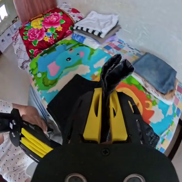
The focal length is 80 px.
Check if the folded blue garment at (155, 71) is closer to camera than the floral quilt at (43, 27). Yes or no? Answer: yes
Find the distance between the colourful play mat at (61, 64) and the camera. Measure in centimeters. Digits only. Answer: 76.9
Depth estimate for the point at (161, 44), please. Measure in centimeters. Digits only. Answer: 51.2
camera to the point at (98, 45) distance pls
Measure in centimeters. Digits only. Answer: 80.3
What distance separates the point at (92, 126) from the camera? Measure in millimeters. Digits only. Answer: 69
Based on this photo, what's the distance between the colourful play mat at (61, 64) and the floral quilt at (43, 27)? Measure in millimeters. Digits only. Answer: 666
